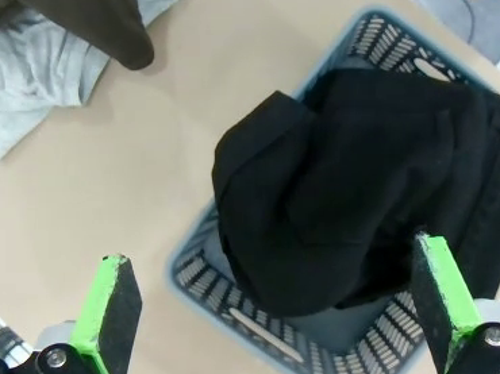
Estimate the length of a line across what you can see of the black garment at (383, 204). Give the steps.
Actual size ≈ 19.2 cm
Edges: (370, 71), (392, 291)
Apparent size = sqrt((392 - 370)^2 + (291 - 71)^2) = 221 px
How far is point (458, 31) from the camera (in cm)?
146.6
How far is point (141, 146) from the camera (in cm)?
51.3
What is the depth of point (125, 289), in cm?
12.5
